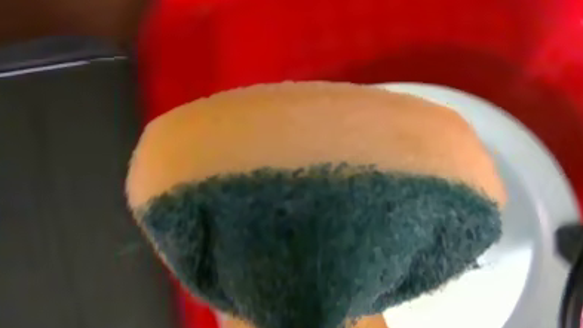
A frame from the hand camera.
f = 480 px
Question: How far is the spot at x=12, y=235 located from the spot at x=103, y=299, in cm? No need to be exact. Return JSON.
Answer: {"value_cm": 6}

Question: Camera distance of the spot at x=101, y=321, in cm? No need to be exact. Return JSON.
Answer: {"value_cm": 28}

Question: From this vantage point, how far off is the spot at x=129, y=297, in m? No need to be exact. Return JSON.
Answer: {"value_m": 0.28}

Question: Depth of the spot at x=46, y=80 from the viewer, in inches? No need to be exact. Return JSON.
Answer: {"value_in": 11}

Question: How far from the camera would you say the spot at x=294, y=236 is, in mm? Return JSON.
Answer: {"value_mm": 70}

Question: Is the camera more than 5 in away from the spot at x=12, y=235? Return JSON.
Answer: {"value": true}

